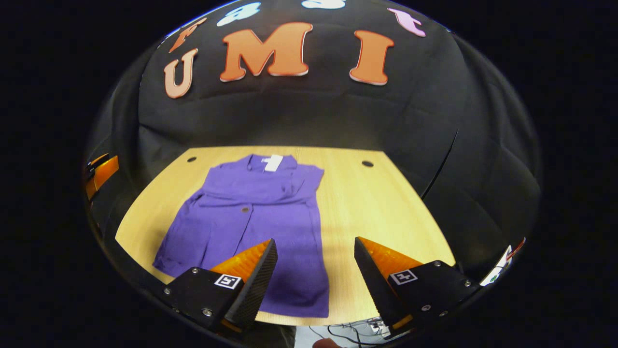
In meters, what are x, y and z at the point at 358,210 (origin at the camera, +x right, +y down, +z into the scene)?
(0.129, 0.098, 0.397)

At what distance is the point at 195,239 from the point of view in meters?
0.26

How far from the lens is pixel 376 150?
735mm

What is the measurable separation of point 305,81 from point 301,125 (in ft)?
0.73

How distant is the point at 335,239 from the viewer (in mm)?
318

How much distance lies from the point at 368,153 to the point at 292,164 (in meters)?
0.40

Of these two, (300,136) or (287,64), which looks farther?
(300,136)

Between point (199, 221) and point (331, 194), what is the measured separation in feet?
1.25

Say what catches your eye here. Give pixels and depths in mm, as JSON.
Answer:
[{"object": "purple garment", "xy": [250, 217], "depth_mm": 347}, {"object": "pale wooden table", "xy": [386, 202], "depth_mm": 427}]

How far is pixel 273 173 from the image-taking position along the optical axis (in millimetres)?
529

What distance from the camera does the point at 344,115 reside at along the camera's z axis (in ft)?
1.91

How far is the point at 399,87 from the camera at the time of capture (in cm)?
44.7

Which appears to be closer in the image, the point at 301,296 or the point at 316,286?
the point at 301,296

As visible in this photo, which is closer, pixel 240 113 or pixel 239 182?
pixel 239 182

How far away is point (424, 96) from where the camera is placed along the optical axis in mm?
445

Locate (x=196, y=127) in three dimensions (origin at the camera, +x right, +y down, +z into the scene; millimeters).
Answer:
(-574, -294, 588)

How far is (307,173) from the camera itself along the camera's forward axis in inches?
21.19

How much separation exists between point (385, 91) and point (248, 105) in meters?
0.56
